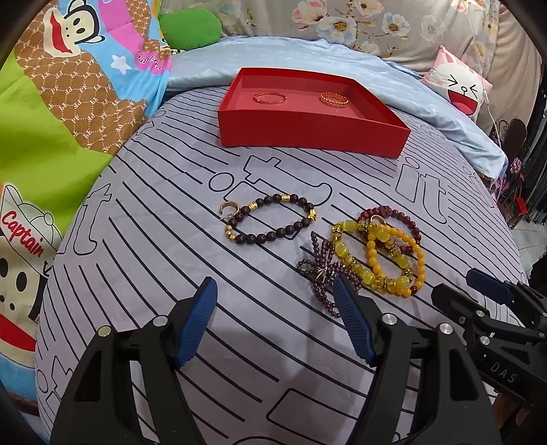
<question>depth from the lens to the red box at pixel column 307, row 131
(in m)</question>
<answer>0.222</answer>
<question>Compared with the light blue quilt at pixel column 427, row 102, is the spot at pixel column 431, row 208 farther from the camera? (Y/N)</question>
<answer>N</answer>
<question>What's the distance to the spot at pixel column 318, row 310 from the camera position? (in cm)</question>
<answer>13.5</answer>
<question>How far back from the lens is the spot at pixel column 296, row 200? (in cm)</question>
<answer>18.8</answer>
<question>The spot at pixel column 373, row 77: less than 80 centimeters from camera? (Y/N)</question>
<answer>Y</answer>
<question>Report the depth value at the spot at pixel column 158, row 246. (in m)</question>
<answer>0.154</answer>
